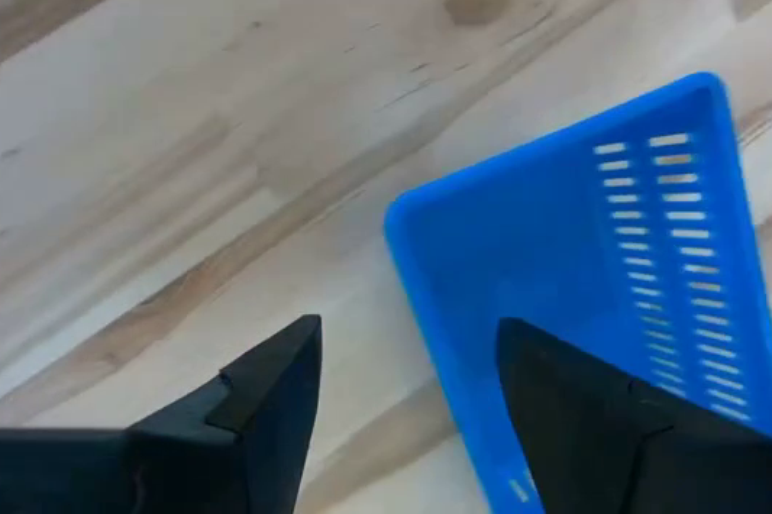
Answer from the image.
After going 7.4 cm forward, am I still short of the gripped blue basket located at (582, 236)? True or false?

true

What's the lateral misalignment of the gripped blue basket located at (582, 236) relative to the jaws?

0.08 m to the right

